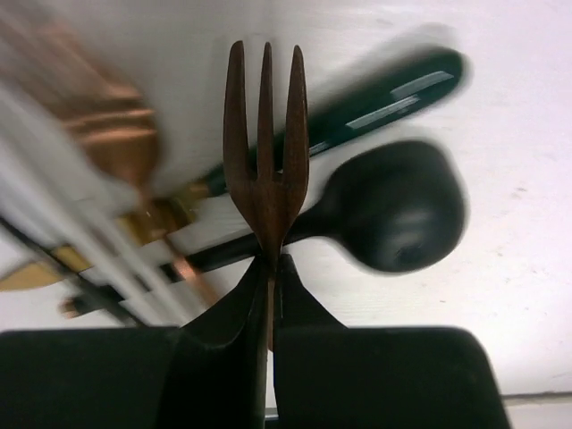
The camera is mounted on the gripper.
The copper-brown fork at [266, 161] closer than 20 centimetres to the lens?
yes

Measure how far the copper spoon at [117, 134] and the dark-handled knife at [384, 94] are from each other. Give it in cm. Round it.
The distance is about 8 centimetres.

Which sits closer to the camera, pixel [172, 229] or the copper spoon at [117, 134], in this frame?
The copper spoon at [117, 134] is nearer.

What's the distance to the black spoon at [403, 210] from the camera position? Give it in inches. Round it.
4 inches, roughly.

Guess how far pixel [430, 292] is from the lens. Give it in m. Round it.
Its depth is about 0.18 metres.

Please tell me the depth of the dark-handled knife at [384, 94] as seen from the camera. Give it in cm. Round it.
Roughly 10 centimetres from the viewpoint.

